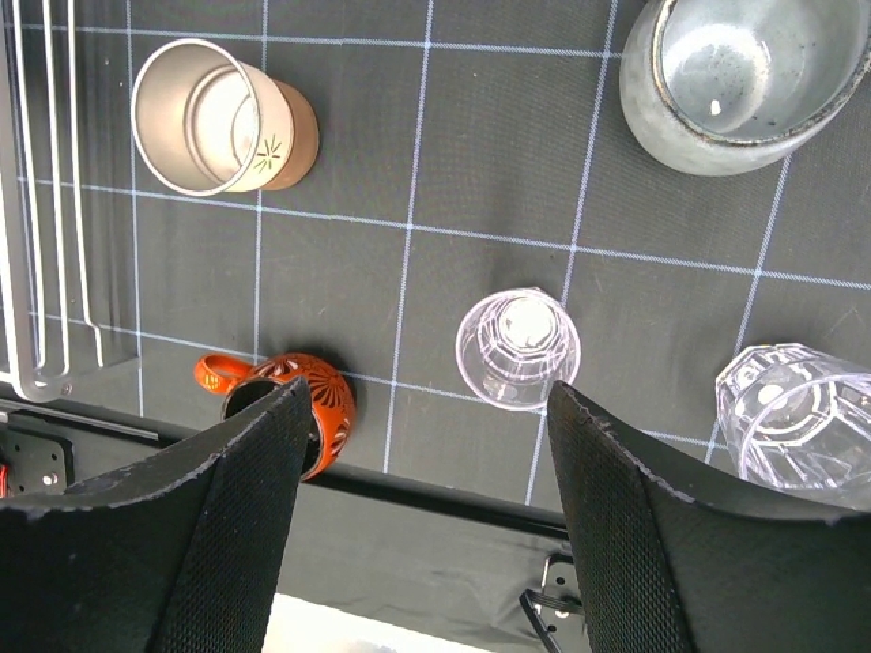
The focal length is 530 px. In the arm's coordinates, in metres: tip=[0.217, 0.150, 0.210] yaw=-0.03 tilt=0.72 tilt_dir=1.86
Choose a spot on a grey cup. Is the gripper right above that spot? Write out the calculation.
Grey cup: at (742, 80)
Going straight down, the gripper lands at: (514, 297)
Error right in the image: about 0.115 m
Error up in the image: about 0.121 m
Image right, in the arm's axes = (cos(yaw), sin(yaw)) = (cos(-0.03), sin(-0.03)) = (1.000, -0.030)
Image up, in the arm's axes = (-sin(yaw), cos(yaw)) = (0.030, 1.000)
Move = error right * image right + error up * image up = 0.115 * (1.000, -0.030) + 0.121 * (0.030, 1.000) = (0.119, 0.118) m
New position = tip + move = (0.217, 0.150) + (0.119, 0.118) = (0.336, 0.268) m
Length of the move = sqrt(0.119^2 + 0.118^2) = 0.168 m
Lined up (within 0.02 m)? 0.168 >= 0.02, so no
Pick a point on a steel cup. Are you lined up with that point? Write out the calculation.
Steel cup: at (219, 117)
Going straight down, the gripper lands at: (514, 297)
Error right in the image: about -0.188 m
Error up in the image: about 0.109 m
Image right, in the arm's axes = (cos(yaw), sin(yaw)) = (cos(-0.03), sin(-0.03)) = (1.000, -0.030)
Image up, in the arm's axes = (-sin(yaw), cos(yaw)) = (0.030, 1.000)
Move = error right * image right + error up * image up = -0.188 * (1.000, -0.030) + 0.109 * (0.030, 1.000) = (-0.185, 0.115) m
New position = tip + move = (0.217, 0.150) + (-0.185, 0.115) = (0.032, 0.265) m
Length of the move = sqrt((-0.185)^2 + 0.115^2) = 0.218 m
Lined up (within 0.02 m)? 0.218 >= 0.02, so no
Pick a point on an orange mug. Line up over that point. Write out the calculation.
Orange mug: at (327, 393)
Going straight down, the gripper lands at: (514, 297)
Error right in the image: about -0.113 m
Error up in the image: about -0.062 m
Image right, in the arm's axes = (cos(yaw), sin(yaw)) = (cos(-0.03), sin(-0.03)) = (1.000, -0.030)
Image up, in the arm's axes = (-sin(yaw), cos(yaw)) = (0.030, 1.000)
Move = error right * image right + error up * image up = -0.113 * (1.000, -0.030) + (-0.062) * (0.030, 1.000) = (-0.115, -0.059) m
New position = tip + move = (0.217, 0.150) + (-0.115, -0.059) = (0.102, 0.091) m
Length of the move = sqrt((-0.115)^2 + (-0.059)^2) = 0.129 m
Lined up before the move (within 0.02 m)? 0.129 >= 0.02, so no
